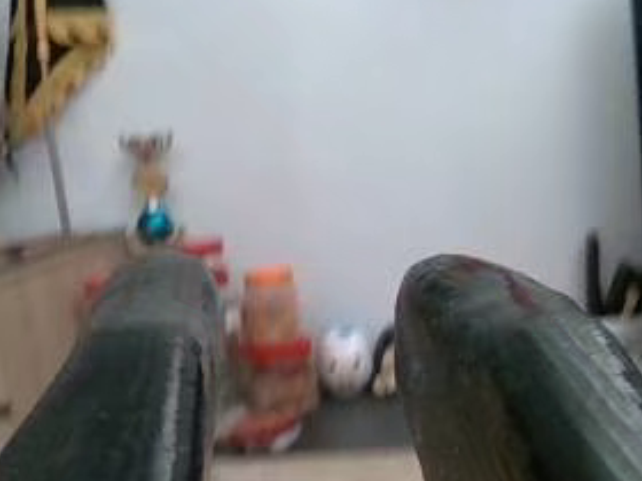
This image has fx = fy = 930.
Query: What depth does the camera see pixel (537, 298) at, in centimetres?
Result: 8.1
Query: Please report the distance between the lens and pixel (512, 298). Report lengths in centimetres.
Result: 8.1
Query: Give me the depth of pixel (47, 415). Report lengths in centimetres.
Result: 6.4
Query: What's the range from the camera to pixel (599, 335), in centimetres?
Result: 7.6
